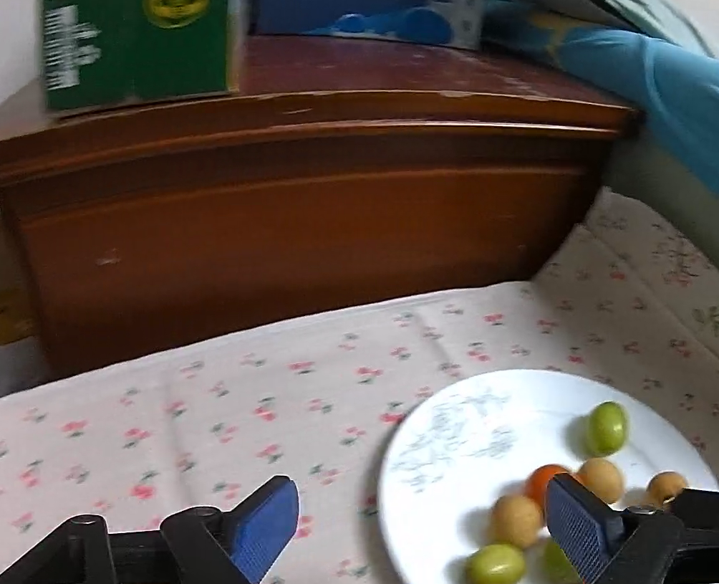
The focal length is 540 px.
Operator: what depth is the white plate near (422,547) at
Robot: About 9.2 inches.
Operator: Compute the depth of the cherry-print cloth near (137,433) in camera coordinates.
Robot: About 11.6 inches.
Operator: The wooden headboard near (294,206) — depth?
Robot: About 13.9 inches.
Operator: does the spot at (470,140) sit closer to the lens than the plate we count green fruits near (606,426) does
Answer yes or no.
Robot: No.
Operator: Now find how far the wooden headboard near (294,206) is from the white plate near (422,547).
Robot: About 9.0 inches.
Operator: I want to know how far the spot at (506,518) is from the camera.
Robot: About 9.2 inches.
Operator: Report the depth value at the spot at (142,575).
Robot: About 3.3 inches.
Operator: Is the spot at (403,109) at less than 5.2 inches from the camera? Answer yes or no.
Robot: No.
